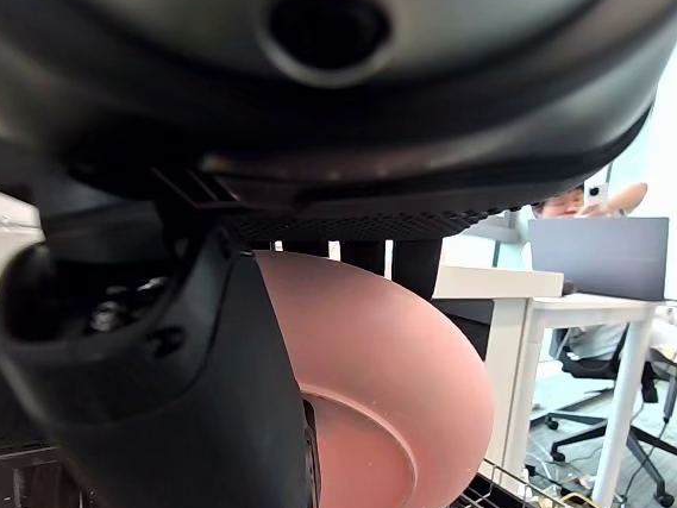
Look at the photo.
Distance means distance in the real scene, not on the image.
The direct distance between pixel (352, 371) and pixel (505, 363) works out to 0.621 m.
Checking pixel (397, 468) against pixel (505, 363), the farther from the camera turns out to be pixel (505, 363).
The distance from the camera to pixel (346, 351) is 0.104 m.
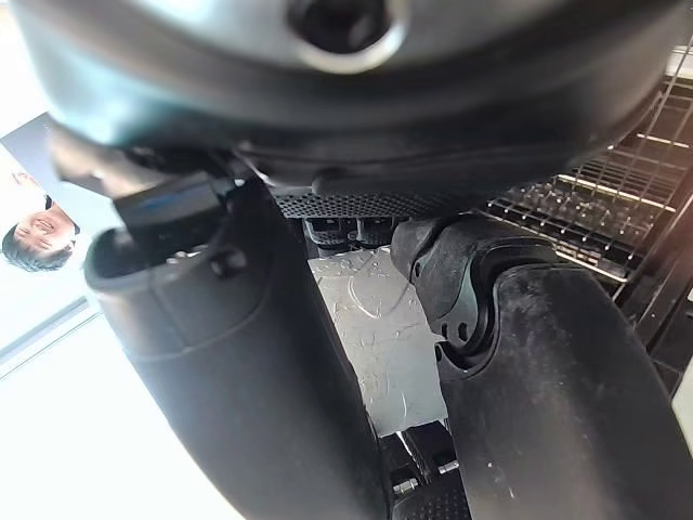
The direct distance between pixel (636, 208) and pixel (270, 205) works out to 0.444 m.
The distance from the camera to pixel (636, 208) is 0.351 m.
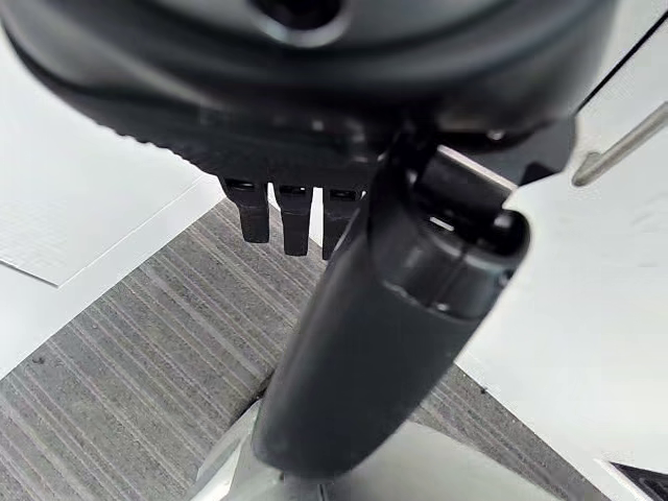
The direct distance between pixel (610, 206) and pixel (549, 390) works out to 0.394 m.
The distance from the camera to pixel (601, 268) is 0.262 m.
